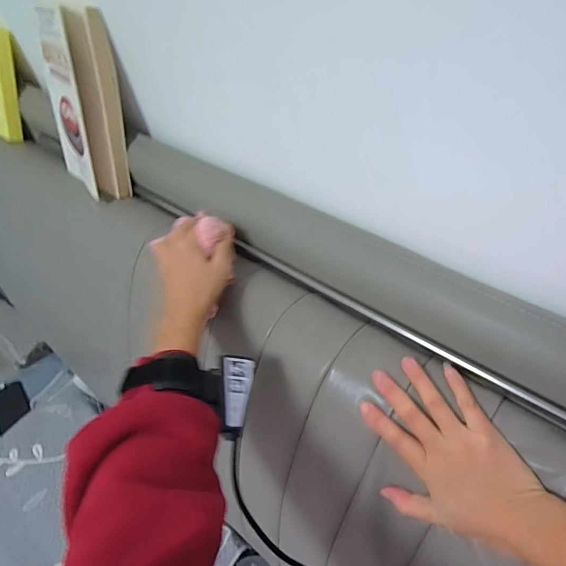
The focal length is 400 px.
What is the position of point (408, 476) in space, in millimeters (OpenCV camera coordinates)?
(110, 170, 321)

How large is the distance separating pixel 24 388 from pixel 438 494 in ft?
3.705

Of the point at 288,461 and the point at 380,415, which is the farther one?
the point at 288,461

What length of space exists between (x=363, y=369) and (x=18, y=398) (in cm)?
106.5

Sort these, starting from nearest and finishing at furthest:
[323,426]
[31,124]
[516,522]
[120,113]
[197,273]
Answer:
[516,522], [323,426], [197,273], [120,113], [31,124]

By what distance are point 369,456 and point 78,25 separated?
1.794 ft

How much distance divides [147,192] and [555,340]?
52.4 centimetres

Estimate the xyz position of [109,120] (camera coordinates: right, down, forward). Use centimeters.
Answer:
(-21.2, -19.7, 55.3)

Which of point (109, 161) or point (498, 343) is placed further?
point (109, 161)

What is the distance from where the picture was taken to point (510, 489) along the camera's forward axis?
10.33 inches

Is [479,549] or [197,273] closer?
[479,549]

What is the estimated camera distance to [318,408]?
37.7 centimetres

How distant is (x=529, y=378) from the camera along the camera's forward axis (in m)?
0.300

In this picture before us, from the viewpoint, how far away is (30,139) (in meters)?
0.769

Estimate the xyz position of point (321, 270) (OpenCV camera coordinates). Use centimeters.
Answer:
(4.2, -1.0, 42.2)

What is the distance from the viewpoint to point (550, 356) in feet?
0.945

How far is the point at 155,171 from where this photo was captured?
562mm

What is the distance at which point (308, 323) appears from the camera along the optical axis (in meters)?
0.394

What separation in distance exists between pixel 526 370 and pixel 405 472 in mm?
135

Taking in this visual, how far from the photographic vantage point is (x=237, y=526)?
68.5 cm

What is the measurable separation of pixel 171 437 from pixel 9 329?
4.359 ft

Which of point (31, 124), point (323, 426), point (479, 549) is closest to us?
point (479, 549)

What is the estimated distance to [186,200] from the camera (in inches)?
21.33
